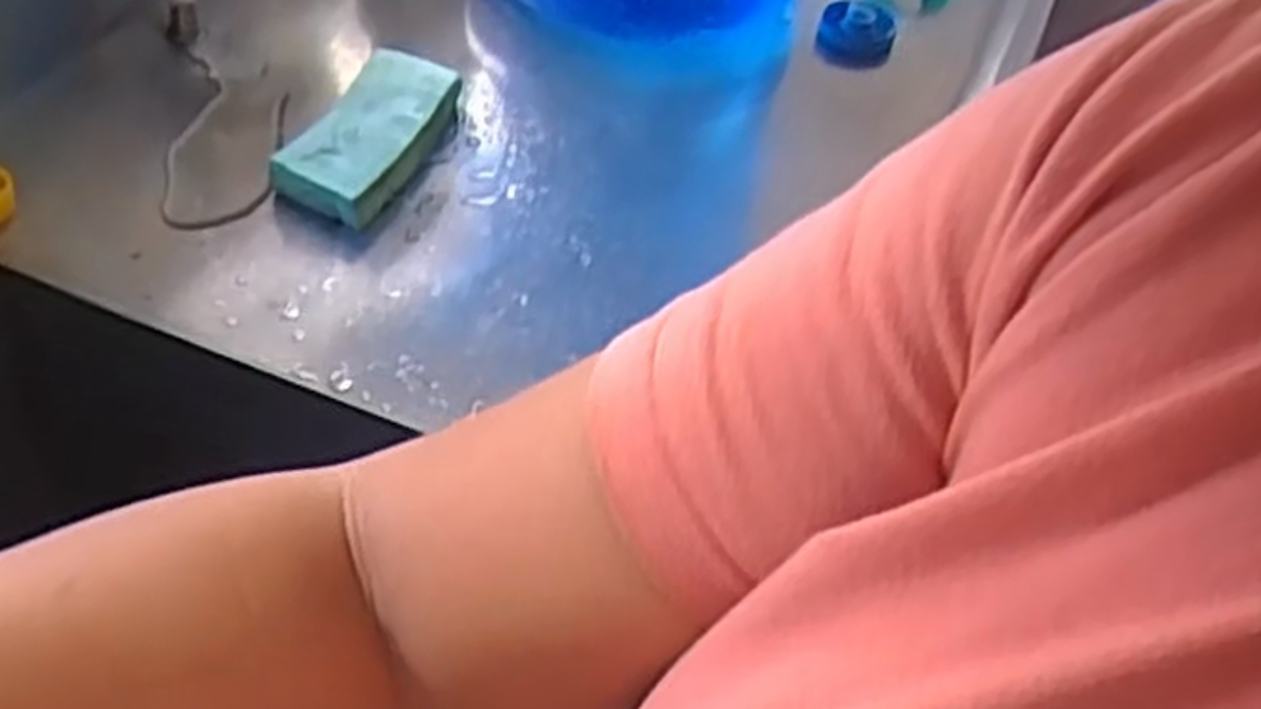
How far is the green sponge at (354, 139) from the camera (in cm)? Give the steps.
Endpoints: (443, 65), (302, 207)
Actual size: about 12.9 cm
Size in pixels = sqrt((443 - 302)^2 + (207 - 65)^2) = 200 px
Focal length: about 1300 px
Depth = focal length * actual size / size in pixels = 1300 * 12.9 / 200 = 83.8 cm
